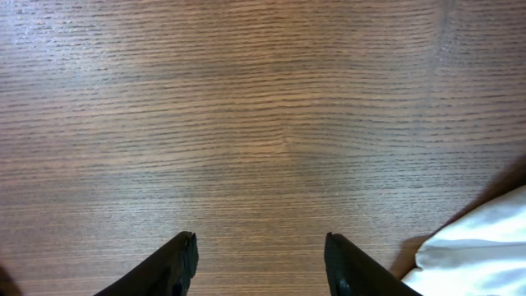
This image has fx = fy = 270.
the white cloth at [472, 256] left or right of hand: Right.
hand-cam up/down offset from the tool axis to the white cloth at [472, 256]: 63 mm down.
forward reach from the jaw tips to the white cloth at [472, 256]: 54 mm.
